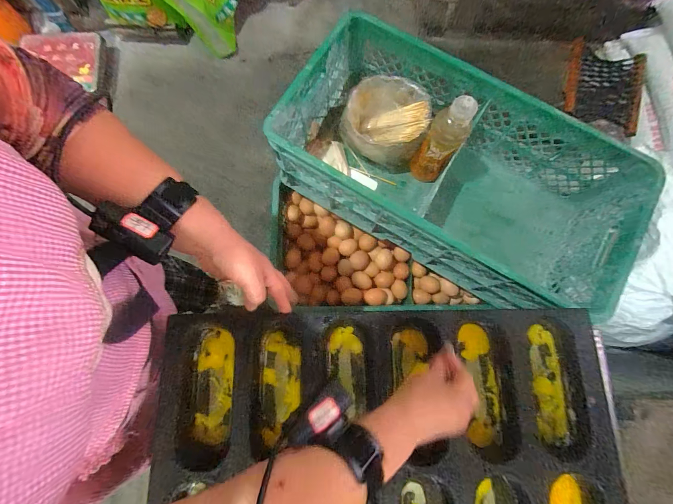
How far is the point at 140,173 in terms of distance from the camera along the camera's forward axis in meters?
0.309

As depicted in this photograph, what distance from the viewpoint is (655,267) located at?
1.705 ft

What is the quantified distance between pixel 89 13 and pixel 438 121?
1.786 metres

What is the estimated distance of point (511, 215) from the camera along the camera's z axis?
694 mm

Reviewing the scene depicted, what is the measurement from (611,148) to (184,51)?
5.352ft

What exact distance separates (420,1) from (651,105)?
43.34 inches

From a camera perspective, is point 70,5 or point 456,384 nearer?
point 456,384

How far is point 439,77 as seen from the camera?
24.11 inches

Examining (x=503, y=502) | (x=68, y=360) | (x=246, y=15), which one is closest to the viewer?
(x=68, y=360)

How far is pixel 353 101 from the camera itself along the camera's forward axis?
0.627 metres

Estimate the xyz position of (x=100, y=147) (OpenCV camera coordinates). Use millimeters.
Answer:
(-228, -101, 290)

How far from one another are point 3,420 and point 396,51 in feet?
2.409

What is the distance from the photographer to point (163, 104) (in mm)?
1423

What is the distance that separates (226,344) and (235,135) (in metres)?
1.246

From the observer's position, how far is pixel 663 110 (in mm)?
1044

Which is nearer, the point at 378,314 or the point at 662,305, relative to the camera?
the point at 378,314

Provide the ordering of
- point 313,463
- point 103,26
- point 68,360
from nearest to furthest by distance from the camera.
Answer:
point 68,360, point 313,463, point 103,26

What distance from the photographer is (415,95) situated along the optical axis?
2.094 feet

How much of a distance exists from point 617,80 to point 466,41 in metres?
0.753

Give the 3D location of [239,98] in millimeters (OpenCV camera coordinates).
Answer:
(-457, -721, 1410)

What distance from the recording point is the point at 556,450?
410 mm

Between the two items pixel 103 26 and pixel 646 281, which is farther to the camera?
pixel 103 26

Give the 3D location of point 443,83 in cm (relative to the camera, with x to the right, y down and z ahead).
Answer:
(22.0, -34.6, 61.8)
